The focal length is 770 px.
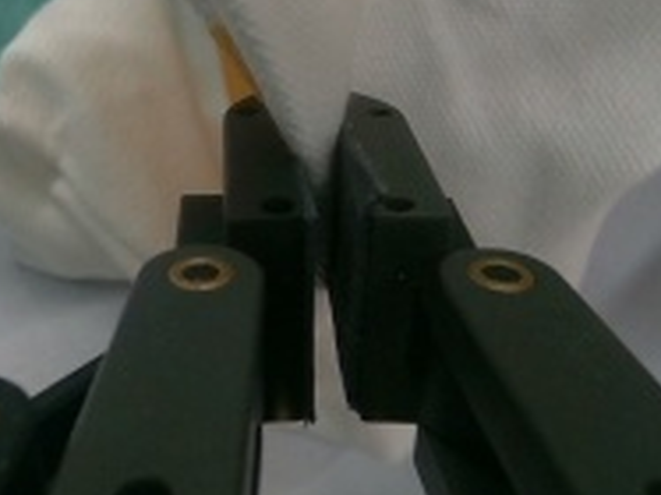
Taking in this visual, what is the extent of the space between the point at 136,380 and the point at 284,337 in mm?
28

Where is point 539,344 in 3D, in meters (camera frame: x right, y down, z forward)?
(0.018, 0.008, 0.070)

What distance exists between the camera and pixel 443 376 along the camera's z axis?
8.1cm

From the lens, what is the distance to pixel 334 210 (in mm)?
104

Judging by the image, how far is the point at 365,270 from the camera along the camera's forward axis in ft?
0.285

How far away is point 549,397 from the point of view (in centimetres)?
6.4

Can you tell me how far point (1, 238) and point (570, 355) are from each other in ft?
0.480

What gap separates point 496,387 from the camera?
0.067 m

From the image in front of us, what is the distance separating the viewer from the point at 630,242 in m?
0.199

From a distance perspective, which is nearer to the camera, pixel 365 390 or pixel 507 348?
pixel 507 348

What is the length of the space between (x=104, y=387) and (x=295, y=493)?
0.101 m

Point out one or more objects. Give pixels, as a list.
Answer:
- teal band [8,1]

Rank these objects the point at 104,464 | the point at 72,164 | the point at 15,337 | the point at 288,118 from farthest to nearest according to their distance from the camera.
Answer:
the point at 15,337, the point at 72,164, the point at 288,118, the point at 104,464

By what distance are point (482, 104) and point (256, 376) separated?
0.091 meters

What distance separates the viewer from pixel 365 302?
0.288ft

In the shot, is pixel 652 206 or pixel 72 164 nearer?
pixel 72 164

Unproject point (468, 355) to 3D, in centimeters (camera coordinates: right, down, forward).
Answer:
(1.2, 1.0, 7.2)

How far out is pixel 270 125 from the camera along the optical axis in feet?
0.364
